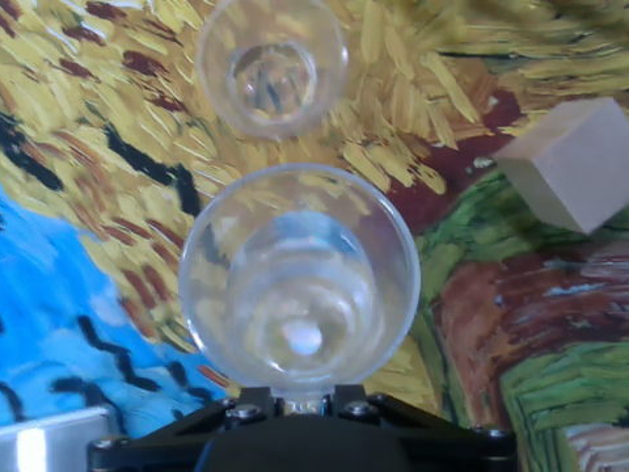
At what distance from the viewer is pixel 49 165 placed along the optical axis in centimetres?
37.8

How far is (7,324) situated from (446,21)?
34.9cm

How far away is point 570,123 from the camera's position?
352 millimetres

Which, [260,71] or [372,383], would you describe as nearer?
[260,71]

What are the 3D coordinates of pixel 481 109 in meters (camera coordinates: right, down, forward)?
(0.112, -0.085, 0.397)

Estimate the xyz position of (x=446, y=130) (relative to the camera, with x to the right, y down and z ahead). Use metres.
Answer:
(0.089, -0.071, 0.398)

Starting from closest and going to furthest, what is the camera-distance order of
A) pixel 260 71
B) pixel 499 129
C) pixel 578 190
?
1. pixel 578 190
2. pixel 260 71
3. pixel 499 129

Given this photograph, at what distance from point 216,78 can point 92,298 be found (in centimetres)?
16.6

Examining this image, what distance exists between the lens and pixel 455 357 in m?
0.422

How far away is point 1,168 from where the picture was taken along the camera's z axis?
1.237 feet

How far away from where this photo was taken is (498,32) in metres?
0.387

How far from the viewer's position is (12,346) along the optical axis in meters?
0.396

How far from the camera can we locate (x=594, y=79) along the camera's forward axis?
15.62 inches

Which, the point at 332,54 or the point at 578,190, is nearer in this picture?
the point at 578,190

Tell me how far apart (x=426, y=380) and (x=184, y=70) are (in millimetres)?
268

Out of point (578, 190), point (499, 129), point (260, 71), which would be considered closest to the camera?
point (578, 190)

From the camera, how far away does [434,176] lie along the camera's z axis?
15.72 inches

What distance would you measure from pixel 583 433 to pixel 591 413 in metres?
0.016

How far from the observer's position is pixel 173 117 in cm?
38.1

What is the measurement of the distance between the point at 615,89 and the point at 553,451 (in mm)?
261

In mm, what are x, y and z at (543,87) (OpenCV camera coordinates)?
(153, -100, 398)
